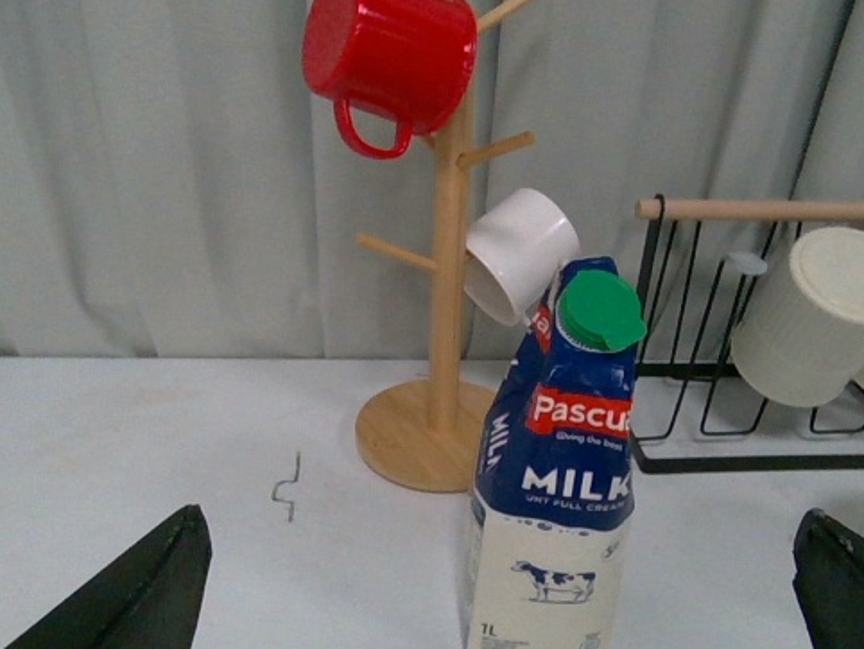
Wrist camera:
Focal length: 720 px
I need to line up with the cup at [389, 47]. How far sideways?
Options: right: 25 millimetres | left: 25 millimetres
left: 25 millimetres
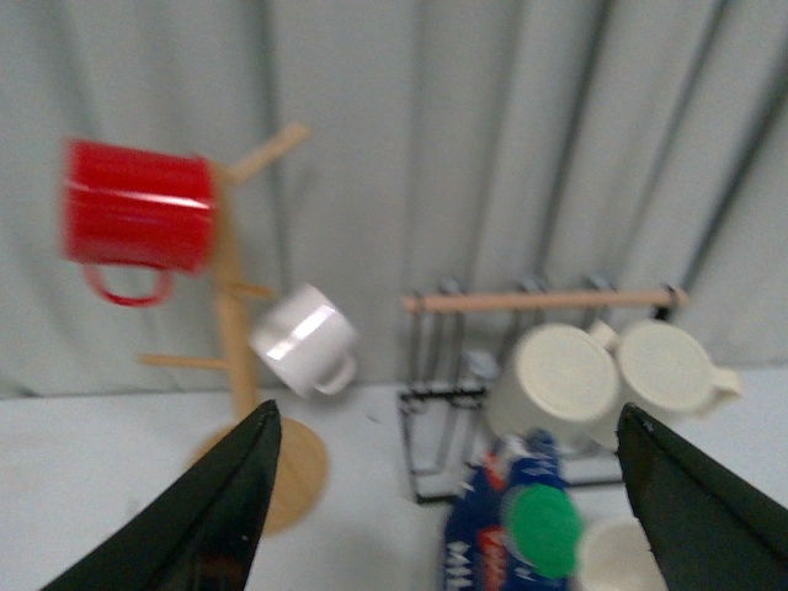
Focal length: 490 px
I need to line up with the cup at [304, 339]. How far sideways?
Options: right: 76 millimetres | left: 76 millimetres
left: 76 millimetres
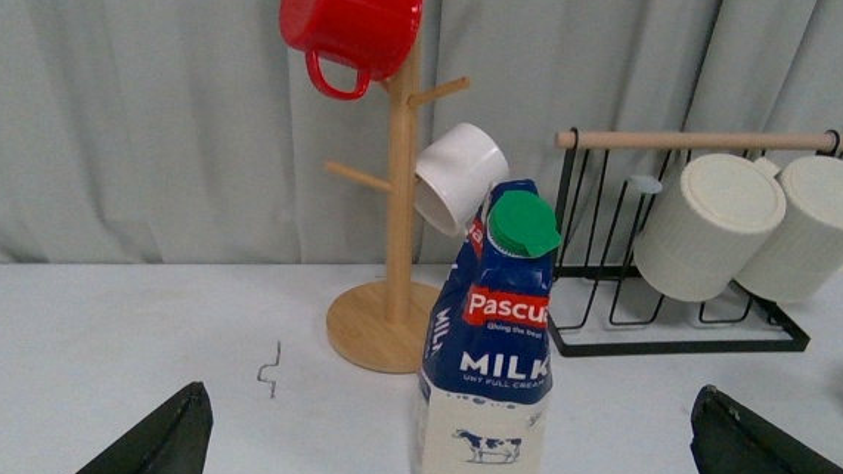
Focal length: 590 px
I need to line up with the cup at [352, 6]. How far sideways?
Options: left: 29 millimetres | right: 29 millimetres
left: 29 millimetres
